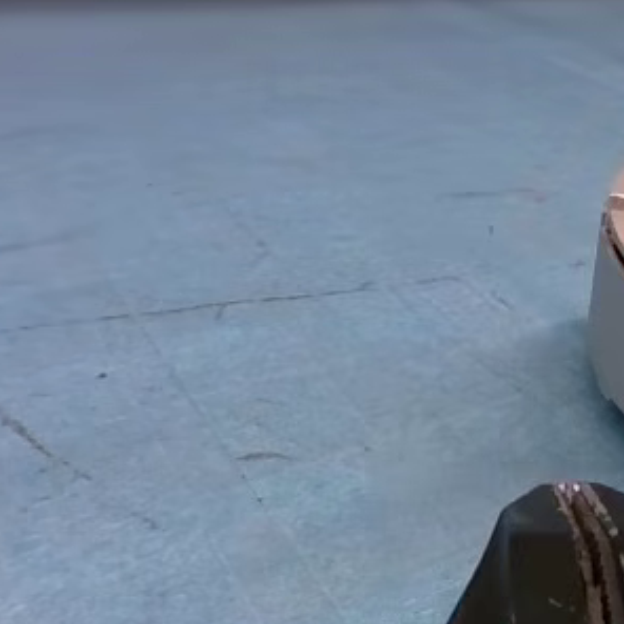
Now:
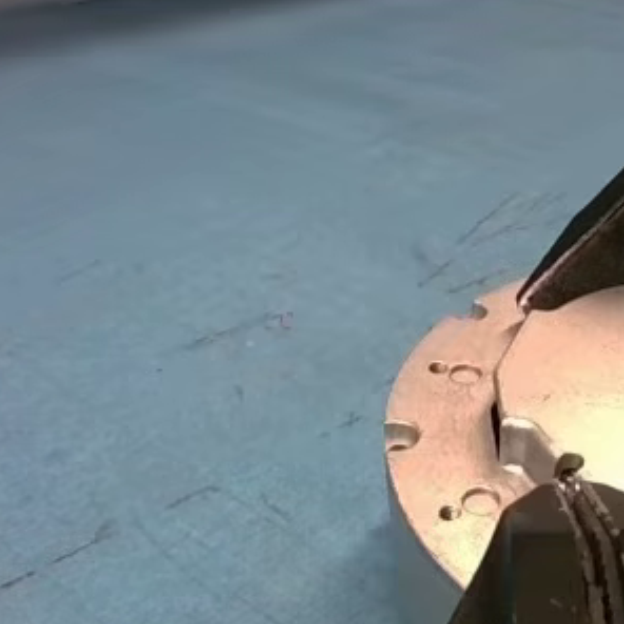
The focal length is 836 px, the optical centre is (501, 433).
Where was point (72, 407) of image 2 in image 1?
[360, 212]
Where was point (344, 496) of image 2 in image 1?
[559, 307]
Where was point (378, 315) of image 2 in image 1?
hidden
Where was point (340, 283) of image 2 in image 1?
[592, 180]
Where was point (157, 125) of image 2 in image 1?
[465, 56]
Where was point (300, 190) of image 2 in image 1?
[574, 116]
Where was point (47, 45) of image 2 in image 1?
out of view
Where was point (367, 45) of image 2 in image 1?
out of view
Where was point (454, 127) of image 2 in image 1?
out of view
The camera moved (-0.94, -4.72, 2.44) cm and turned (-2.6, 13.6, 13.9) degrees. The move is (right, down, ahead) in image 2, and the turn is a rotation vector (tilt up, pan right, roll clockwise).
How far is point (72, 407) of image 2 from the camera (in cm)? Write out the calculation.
Same point in image 1: (360, 212)
Lens distortion: small
With the camera's turn undone = (360, 212) rotated by (2.6, -13.6, -13.9) degrees = (81, 221)
Parallax in y = 221 - 407 = -186 px
Pixels from centre = 221 - 433 = -212 px
Depth = (focal length * move down - pixels from centre * move ahead) / parallax = (836 * (-4.72) - (-212) * 2.44) / (-186) = (-3945.92 - (-517.28)) / (-186) = -3428.64 / (-186) = 18.4 cm
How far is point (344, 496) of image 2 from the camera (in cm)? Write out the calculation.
Same point in image 1: (559, 307)
Lens distortion: small
With the camera's turn undone = (559, 307) rotated by (2.6, -13.6, -13.9) degrees = (323, 280)
Parallax in y = 280 - 496 = -216 px
Pixels from centre = 280 - 433 = -153 px
Depth = (focal length * move down - pixels from centre * move ahead) / parallax = (836 * (-4.72) - (-153) * 2.44) / (-216) = (-3945.92 - (-373.32)) / (-216) = -3572.6 / (-216) = 16.5 cm
